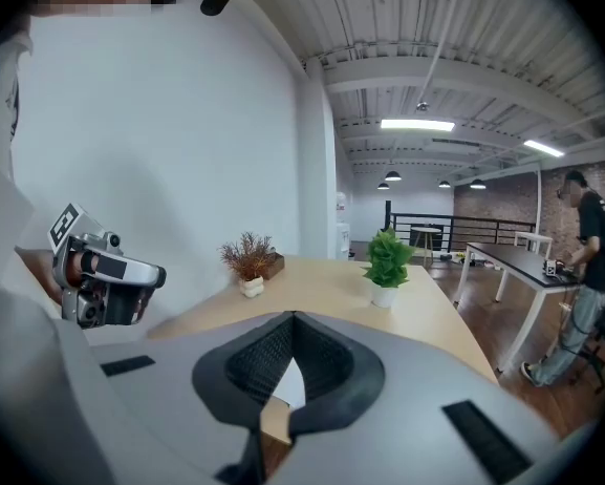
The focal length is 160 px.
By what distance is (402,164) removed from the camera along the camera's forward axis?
4.280 m

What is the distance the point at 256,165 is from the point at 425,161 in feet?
16.684

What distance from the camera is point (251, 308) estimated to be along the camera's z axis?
1.884 ft

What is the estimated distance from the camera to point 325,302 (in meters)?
0.604

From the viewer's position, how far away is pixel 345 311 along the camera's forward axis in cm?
54.4

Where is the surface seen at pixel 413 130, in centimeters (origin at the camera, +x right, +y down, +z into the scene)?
(228.2, -222.2, 240.0)

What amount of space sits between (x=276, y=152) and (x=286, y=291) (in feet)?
3.161

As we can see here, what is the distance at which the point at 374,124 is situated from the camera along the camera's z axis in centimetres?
268.4

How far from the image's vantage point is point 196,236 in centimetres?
56.6

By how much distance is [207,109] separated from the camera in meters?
0.493

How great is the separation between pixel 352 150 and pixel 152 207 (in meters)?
5.204

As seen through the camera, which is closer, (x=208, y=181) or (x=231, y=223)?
(x=208, y=181)

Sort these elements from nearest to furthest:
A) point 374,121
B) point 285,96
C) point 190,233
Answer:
point 190,233, point 285,96, point 374,121

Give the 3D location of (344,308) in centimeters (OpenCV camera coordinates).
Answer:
(15.7, 24.6, 56.4)

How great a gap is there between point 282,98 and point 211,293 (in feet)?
5.031

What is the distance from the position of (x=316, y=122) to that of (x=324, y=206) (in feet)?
2.854

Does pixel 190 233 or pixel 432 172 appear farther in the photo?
pixel 432 172

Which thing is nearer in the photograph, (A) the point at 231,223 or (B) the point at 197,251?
(B) the point at 197,251

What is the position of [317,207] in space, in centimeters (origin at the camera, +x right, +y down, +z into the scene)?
(14.7, -34.8, 154.0)

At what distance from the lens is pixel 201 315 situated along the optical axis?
1.656ft

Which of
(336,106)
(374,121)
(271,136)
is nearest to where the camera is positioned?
(271,136)

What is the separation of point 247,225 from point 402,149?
5.050 m

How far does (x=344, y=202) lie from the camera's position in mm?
2218
